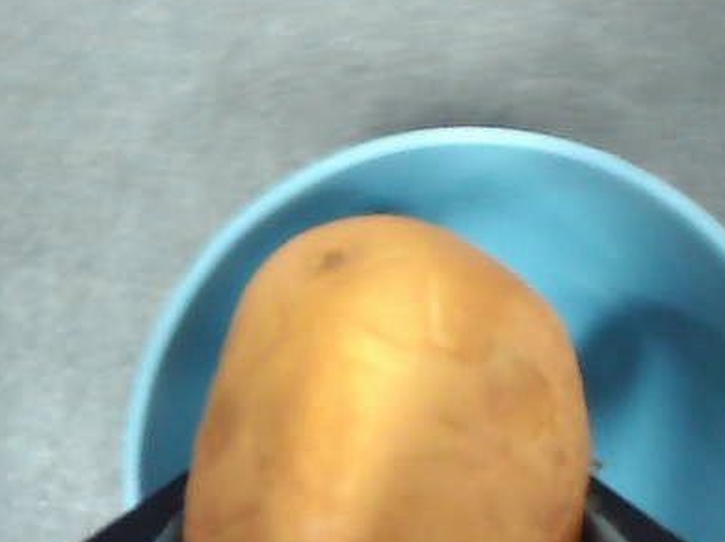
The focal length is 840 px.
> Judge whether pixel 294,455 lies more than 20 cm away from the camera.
No.
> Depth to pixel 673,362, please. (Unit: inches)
Approx. 6.8 in.
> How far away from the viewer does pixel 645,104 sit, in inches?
Approx. 7.9 in.
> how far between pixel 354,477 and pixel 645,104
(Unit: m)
Approx. 0.151 m.
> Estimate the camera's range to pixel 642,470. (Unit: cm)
Approx. 18.4 cm.
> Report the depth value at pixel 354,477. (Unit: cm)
Approx. 8.2 cm.
